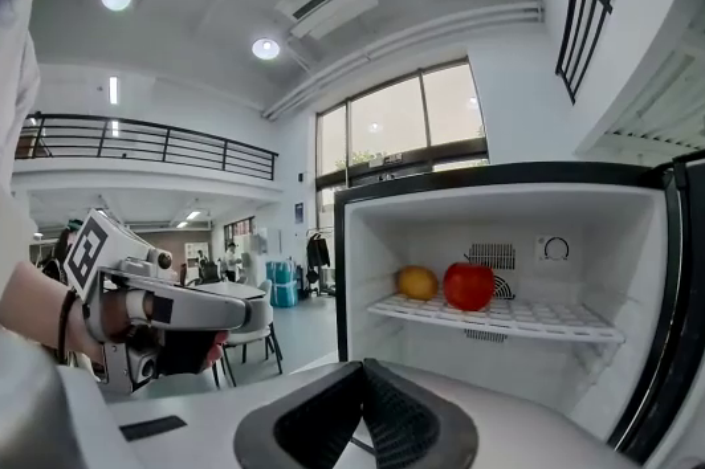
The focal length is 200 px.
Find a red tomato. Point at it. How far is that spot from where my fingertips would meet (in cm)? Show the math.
Where the fingertips would meet: pixel (351, 354), depth ~ 10.7 cm
Red tomato: pixel (467, 285), depth ~ 26.0 cm
Forward = object depth - fingertip depth = 26.0 - 10.7 = 15.3 cm
Right of the fingertips ~ 15.2 cm
Down from the fingertips ~ -1.8 cm
Straight-line distance = sqrt(forward**2 + right**2 + down**2) = sqrt(15.3**2 + 15.2**2 + (-1.8)**2) = 21.6 cm
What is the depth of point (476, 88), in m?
2.264
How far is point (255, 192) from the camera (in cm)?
395.6
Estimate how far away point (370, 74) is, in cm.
296.9
